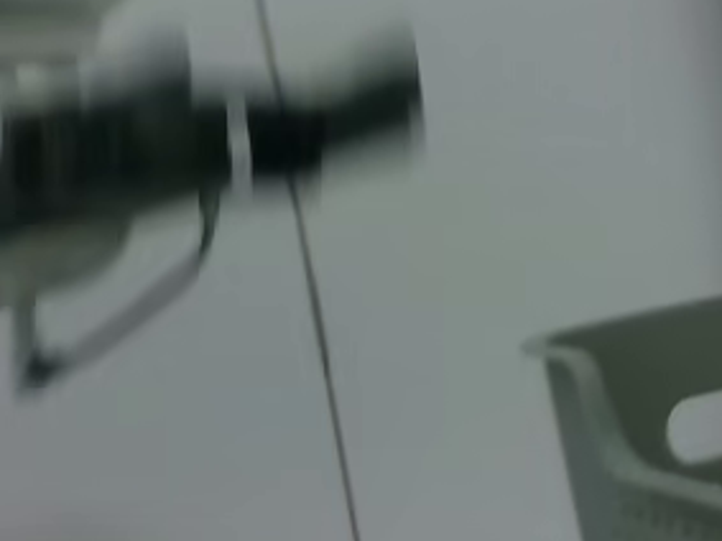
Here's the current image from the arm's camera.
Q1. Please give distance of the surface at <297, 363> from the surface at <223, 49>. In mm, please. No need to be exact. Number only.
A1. 183

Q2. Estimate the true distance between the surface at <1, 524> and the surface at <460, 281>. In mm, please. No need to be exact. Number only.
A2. 294

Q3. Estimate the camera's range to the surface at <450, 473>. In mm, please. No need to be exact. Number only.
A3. 913

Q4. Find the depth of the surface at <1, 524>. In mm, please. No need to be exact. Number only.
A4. 831

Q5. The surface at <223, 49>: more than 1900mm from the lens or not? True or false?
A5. false

